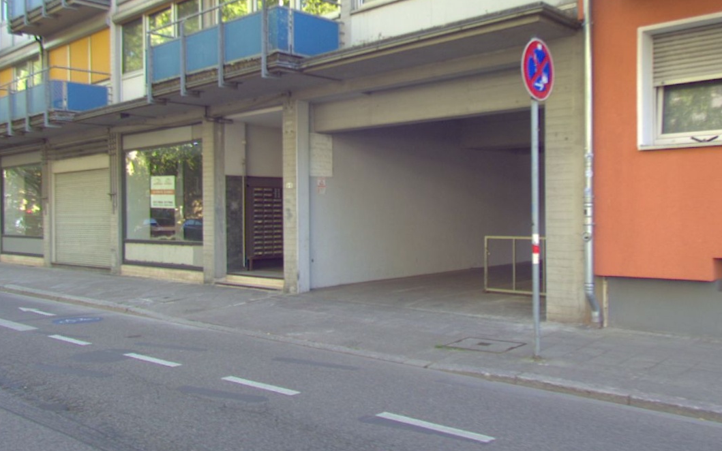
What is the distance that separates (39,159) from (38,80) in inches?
89.5

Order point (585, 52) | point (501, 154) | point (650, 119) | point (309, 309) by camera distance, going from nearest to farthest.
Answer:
point (650, 119)
point (585, 52)
point (309, 309)
point (501, 154)

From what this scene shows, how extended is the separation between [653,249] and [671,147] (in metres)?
1.11

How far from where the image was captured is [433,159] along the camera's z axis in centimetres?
1509

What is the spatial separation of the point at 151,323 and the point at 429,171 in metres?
7.05

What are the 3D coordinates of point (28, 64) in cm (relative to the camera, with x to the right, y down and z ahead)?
(-988, -467, 2039)

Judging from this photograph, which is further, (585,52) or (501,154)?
(501,154)

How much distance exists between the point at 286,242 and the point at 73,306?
4438 millimetres

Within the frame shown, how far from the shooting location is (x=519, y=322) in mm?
8812

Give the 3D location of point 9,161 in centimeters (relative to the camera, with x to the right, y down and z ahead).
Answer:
(-1099, -197, 2148)

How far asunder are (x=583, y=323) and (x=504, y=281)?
4.91 meters

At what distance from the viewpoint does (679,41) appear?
7.66 metres

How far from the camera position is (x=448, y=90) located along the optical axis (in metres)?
10.4

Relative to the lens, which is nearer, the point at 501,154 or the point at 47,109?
the point at 47,109

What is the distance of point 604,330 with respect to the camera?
797 cm

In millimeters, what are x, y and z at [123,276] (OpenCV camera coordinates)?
(-5679, 1184, 16468)

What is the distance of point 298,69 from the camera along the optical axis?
34.1ft

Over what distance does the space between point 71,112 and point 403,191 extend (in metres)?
8.05

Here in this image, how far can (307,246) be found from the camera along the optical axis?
12126 millimetres

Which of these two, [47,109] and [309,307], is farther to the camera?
[47,109]

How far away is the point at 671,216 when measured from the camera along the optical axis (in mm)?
7431

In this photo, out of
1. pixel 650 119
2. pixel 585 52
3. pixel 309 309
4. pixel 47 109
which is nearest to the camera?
pixel 650 119

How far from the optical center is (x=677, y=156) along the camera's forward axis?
7377mm
